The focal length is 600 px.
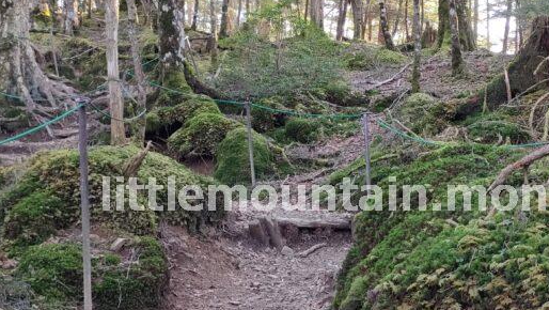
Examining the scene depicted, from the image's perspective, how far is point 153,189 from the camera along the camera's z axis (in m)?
7.21

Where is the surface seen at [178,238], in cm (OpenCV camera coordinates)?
(-109, 99, 725)

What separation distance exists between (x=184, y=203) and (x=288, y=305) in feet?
6.74

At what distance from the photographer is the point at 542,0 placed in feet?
44.1

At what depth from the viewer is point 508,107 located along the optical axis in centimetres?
861

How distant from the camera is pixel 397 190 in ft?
19.1

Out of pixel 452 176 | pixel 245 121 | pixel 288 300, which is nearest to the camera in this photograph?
pixel 452 176

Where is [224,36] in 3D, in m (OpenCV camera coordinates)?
(-1.70, -4.25, 23.13)

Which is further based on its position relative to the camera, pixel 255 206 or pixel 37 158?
pixel 255 206

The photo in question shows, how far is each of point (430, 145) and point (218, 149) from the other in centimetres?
498

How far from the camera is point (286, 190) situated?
399 inches

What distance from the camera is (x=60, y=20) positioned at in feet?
79.8

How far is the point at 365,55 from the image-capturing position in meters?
18.9

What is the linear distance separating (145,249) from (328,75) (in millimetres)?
8574

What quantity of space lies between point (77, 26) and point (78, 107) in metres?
18.9

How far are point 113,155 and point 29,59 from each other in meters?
7.62

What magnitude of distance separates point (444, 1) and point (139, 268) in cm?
1373

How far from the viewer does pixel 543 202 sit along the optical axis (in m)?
3.72

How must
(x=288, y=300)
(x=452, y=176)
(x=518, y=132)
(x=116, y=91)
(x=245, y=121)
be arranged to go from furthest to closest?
(x=245, y=121), (x=116, y=91), (x=518, y=132), (x=288, y=300), (x=452, y=176)

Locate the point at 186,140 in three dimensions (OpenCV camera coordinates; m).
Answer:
(-1.56, -0.24, 11.54)

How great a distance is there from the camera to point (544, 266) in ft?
9.73

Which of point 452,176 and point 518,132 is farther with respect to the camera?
point 518,132

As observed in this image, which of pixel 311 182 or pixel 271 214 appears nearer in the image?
pixel 271 214
